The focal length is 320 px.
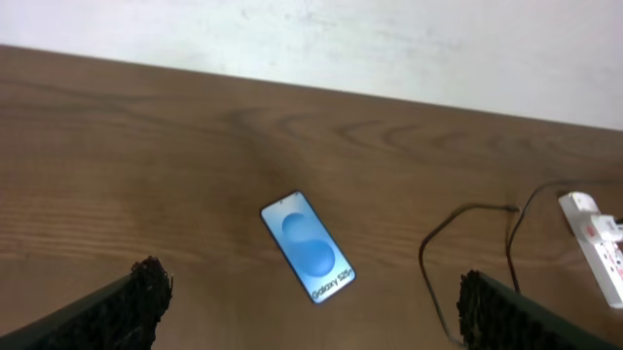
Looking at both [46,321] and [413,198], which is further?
[413,198]

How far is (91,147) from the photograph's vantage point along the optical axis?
0.47 metres

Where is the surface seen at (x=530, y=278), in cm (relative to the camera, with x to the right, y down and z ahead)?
(36.1, 17.3, 52.3)

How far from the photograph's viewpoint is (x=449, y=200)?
0.57 m

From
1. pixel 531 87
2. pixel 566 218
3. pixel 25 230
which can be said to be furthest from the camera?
pixel 531 87

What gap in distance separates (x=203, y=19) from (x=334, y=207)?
0.36m

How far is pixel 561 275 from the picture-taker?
21.23 inches

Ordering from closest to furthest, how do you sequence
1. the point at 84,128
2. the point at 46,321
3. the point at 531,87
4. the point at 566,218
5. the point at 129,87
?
the point at 46,321
the point at 84,128
the point at 129,87
the point at 566,218
the point at 531,87

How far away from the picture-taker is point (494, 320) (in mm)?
80

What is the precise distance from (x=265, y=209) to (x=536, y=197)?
0.53 metres

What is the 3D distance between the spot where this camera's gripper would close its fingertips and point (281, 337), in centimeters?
35.2

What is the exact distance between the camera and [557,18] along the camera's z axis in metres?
0.52

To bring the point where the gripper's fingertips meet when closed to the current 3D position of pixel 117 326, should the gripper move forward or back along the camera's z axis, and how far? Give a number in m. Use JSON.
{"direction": "back", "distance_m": 0.017}

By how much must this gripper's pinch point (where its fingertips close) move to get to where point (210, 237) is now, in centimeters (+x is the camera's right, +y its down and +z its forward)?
(-14.3, 5.4, 34.5)

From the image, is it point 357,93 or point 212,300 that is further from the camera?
point 357,93

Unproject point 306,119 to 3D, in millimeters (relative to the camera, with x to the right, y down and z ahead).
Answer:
(-14, -103, 583)

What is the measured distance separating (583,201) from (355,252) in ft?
1.52

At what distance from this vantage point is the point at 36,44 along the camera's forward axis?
52.1 centimetres

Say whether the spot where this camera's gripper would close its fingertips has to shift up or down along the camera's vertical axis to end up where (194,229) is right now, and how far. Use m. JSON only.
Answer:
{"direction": "down", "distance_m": 0.043}

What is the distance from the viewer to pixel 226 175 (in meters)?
0.49

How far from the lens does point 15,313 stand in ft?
1.15

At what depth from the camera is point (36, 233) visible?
39.4cm

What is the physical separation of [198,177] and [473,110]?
59.8 cm

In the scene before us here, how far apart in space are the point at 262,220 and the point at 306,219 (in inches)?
2.56

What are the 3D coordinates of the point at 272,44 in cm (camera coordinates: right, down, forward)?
(-7.1, -22.3, 53.7)

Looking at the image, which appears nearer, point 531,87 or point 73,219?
point 73,219

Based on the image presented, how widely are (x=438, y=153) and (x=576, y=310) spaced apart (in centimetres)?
34.1
